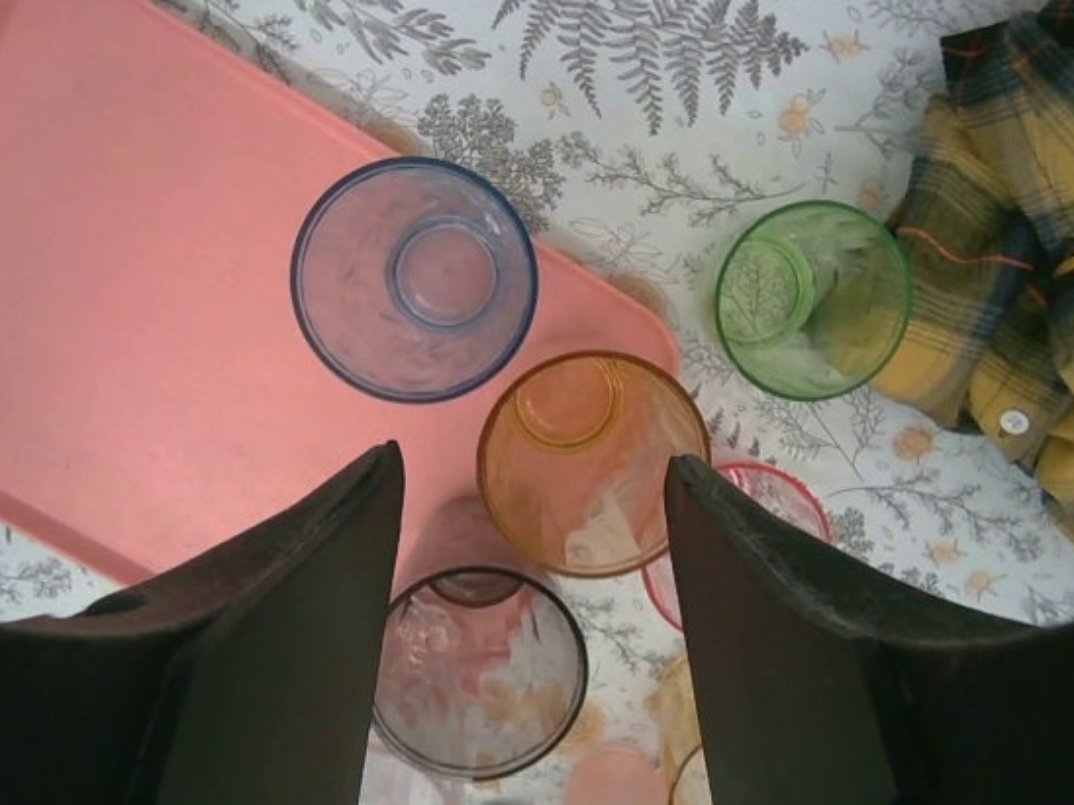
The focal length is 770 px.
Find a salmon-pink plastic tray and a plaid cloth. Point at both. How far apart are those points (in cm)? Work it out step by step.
Salmon-pink plastic tray: at (122, 394), depth ≈ 40.0 cm
Plaid cloth: at (1029, 222), depth ≈ 34.7 cm
Gap in the image plane ≈ 44.8 cm
Depth gap = 40.0 - 34.7 = 5.3 cm
Distance = √(gap in the image plane² + depth gap²) = √(44.8² + 5.3²) = 45.1 cm
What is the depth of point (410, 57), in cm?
38.4
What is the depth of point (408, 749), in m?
0.284
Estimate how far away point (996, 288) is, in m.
0.345
